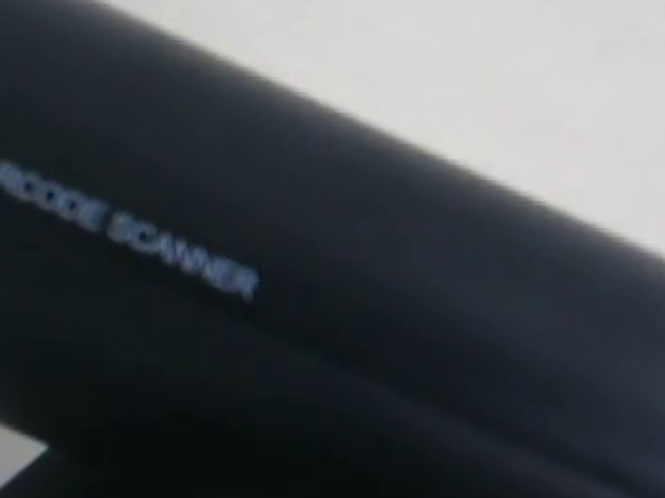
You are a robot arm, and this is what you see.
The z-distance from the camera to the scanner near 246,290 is 0.080 m.
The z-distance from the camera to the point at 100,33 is 0.089 m.
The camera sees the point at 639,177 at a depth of 0.258 m.
